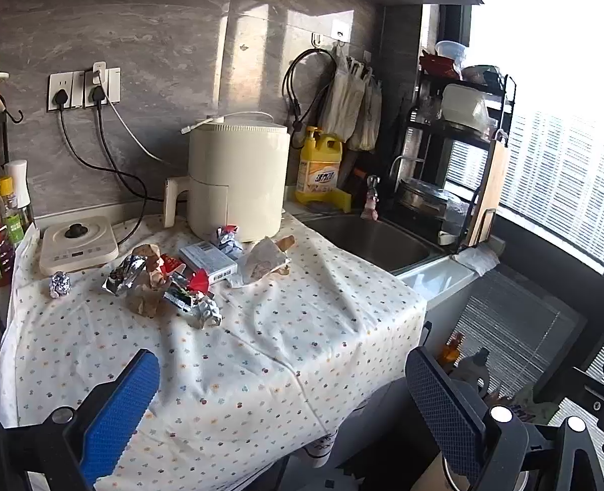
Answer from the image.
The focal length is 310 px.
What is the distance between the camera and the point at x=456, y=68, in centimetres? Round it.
76 centimetres
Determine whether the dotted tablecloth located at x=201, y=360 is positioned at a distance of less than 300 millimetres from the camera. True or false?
false
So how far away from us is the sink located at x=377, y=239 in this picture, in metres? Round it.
0.96 metres
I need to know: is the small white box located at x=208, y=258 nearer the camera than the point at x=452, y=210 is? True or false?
true
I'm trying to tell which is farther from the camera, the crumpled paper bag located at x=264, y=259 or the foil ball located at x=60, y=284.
the crumpled paper bag
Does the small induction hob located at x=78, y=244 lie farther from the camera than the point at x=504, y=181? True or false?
false
